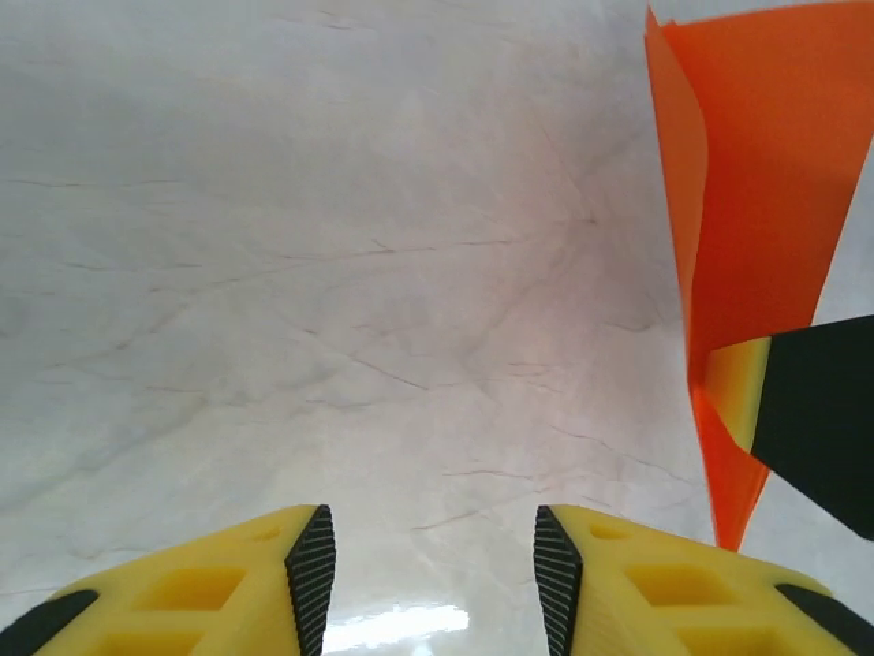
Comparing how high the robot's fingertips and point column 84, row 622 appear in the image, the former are higher.
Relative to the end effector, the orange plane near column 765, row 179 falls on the right.
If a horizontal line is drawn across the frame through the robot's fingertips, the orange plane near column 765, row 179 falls above it.
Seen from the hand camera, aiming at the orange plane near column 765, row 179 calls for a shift up.
